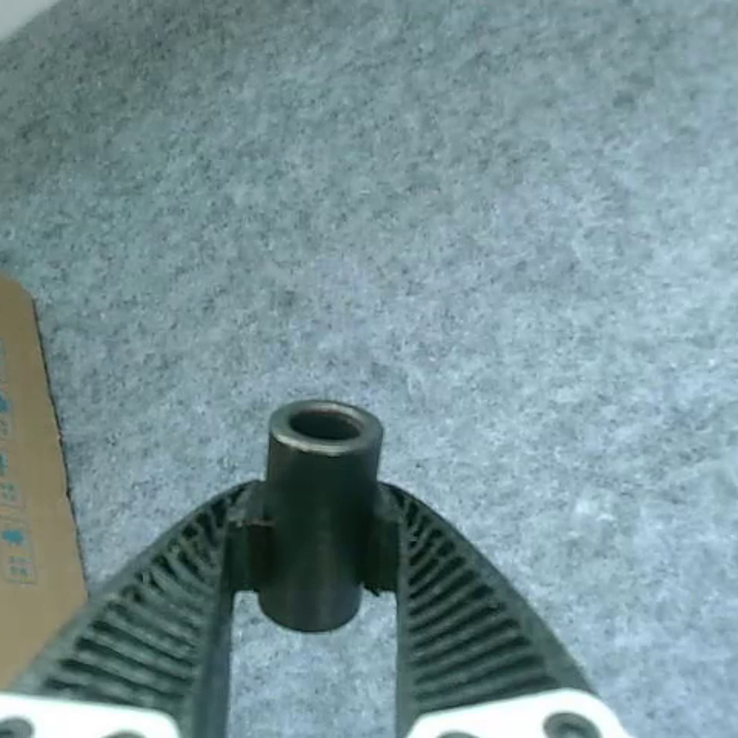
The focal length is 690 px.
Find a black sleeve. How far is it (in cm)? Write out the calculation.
Pixel: (320, 538)
Opposite edges: (319, 400), (319, 632)
Span in the image = 632 − 400 = 232 px
True span ≈ 3.9 cm
Distance = focal length × true span ÷ span in the image = 690 × 3.9 ÷ 232 = 11.6 cm
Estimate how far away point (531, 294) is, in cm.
18.9
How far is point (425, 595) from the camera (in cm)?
9.6
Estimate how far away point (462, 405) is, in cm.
18.6
